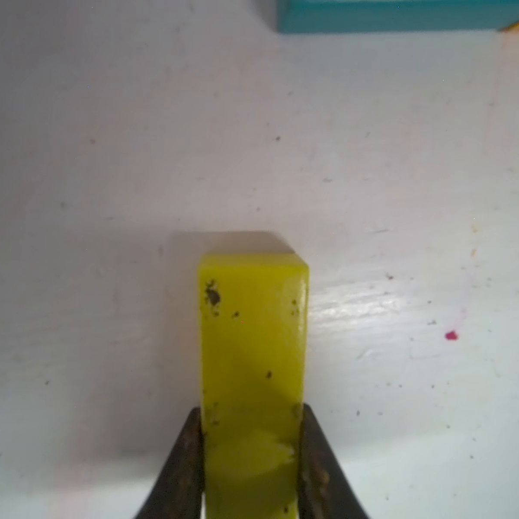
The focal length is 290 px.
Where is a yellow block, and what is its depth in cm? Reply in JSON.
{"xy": [251, 289], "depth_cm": 7.0}
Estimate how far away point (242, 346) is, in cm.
7.4
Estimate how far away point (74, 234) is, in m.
0.08
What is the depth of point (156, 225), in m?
0.08
